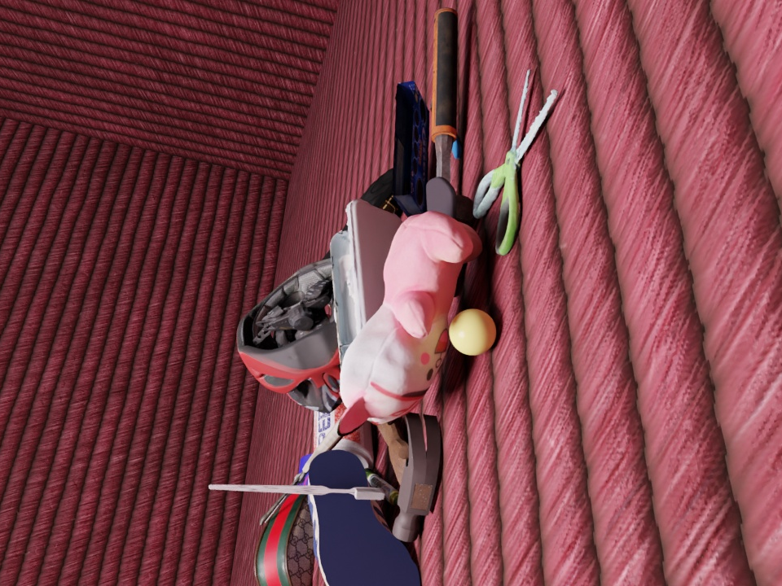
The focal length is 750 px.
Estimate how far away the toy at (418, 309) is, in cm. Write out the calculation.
Edge pixels: (441, 213), (347, 433)
Real size across the line of sight ≈ 21.9 cm
Apparent size = sqrt((441 - 347)^2 + (433 - 213)^2) = 239 px
Depth = focal length * real size / apparent size = 750 * 21.9 / 239 = 68.7 cm
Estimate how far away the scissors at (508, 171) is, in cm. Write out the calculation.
Edge pixels: (551, 89), (502, 255)
Real size across the line of sight ≈ 15.6 cm
Apparent size = sqrt((551 - 502)^2 + (255 - 89)^2) = 173 px
Depth = focal length * real size / apparent size = 750 * 15.6 / 173 = 67.6 cm
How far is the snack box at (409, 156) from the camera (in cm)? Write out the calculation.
Edge pixels: (413, 81), (409, 215)
Real size across the line of sight ≈ 16.9 cm
Apparent size = sqrt((413 - 409)^2 + (215 - 81)^2) = 134 px
Depth = focal length * real size / apparent size = 750 * 16.9 / 134 = 94.6 cm
